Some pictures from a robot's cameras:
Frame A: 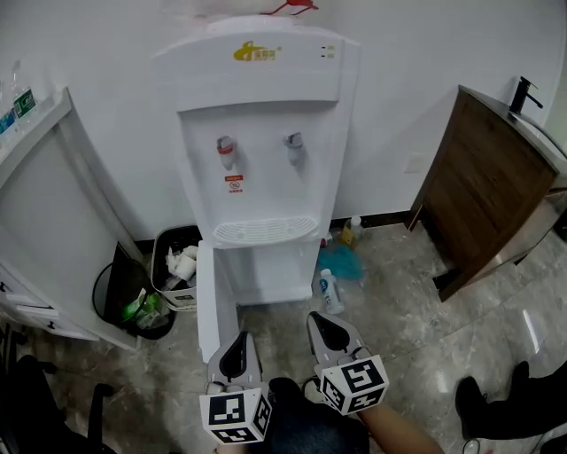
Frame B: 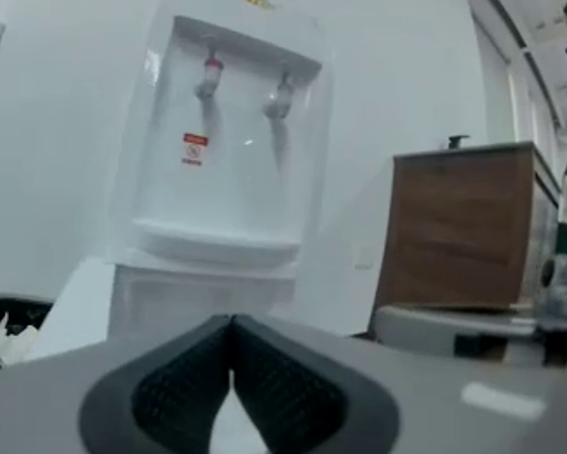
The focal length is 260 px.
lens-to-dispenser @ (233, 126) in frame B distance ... 35 cm
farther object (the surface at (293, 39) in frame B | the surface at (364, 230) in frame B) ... the surface at (364, 230) in frame B
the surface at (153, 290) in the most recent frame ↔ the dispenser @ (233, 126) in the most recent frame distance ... 25 cm
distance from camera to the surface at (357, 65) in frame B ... 81 cm
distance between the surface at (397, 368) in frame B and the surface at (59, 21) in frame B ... 76 cm
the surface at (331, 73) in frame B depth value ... 39 cm
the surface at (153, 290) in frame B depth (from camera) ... 30 cm
